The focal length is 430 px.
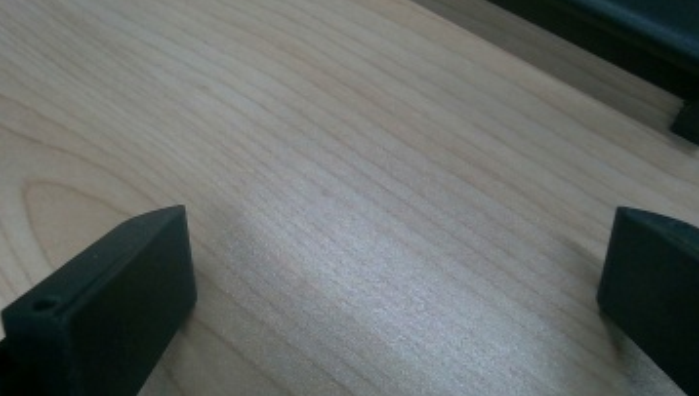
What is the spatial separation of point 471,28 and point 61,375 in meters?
0.149

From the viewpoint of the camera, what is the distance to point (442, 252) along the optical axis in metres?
0.111

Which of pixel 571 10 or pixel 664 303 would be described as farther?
pixel 571 10

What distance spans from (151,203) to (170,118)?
0.030 m

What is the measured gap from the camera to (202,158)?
0.127 meters

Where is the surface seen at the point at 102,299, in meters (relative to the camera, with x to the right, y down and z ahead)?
(-0.036, 0.015, 0.062)

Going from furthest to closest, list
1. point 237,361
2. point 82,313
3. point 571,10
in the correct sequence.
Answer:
point 571,10, point 237,361, point 82,313

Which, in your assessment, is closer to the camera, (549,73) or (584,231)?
(584,231)

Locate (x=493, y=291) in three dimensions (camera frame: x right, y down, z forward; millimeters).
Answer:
(36, 24, 106)

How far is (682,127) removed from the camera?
12.2cm

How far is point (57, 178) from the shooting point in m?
0.125

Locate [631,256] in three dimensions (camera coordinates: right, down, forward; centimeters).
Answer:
(5.5, 1.1, 8.1)

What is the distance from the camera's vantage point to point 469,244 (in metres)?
0.112

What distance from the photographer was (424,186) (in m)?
0.121

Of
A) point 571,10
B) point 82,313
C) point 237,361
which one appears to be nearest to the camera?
point 82,313

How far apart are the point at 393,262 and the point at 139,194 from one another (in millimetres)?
75

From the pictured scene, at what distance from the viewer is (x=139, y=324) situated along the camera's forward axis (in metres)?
0.072

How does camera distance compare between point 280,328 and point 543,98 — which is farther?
point 543,98

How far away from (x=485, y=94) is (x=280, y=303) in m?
0.090

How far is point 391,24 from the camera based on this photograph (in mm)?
151

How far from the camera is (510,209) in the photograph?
4.58 inches

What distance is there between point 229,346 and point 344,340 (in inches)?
1.09

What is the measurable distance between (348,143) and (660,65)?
97 millimetres
